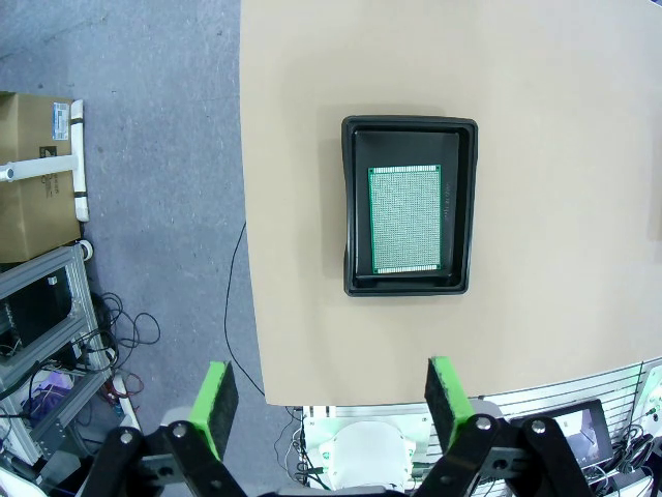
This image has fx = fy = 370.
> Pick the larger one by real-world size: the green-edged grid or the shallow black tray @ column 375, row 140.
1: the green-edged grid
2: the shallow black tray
2
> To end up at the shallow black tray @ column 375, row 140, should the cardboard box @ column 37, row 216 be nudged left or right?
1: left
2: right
2
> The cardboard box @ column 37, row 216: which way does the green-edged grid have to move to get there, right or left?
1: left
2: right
1
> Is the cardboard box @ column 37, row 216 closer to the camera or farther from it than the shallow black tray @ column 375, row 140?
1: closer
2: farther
2
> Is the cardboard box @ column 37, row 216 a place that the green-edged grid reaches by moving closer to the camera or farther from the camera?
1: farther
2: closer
1
